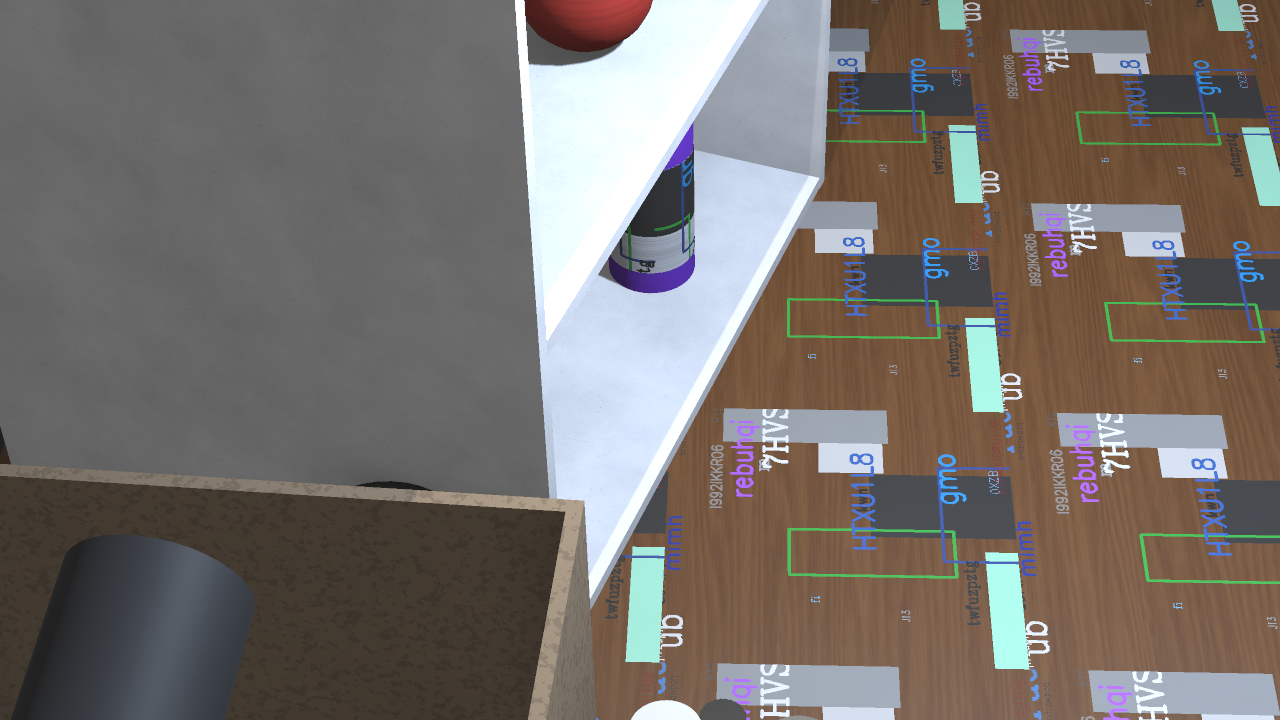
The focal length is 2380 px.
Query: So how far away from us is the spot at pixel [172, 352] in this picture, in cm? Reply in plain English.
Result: The depth at the spot at pixel [172, 352] is 112.0 centimetres.
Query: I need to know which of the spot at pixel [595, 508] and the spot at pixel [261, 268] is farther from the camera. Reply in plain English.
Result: Depth comparison of the spot at pixel [595, 508] and the spot at pixel [261, 268]: the farther is the spot at pixel [595, 508].
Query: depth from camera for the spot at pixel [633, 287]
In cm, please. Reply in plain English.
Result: Looking through the camera, the spot at pixel [633, 287] is about 135.7 centimetres away.
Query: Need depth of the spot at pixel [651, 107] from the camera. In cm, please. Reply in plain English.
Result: The camera's distance to the spot at pixel [651, 107] comes out to 115.4 centimetres.
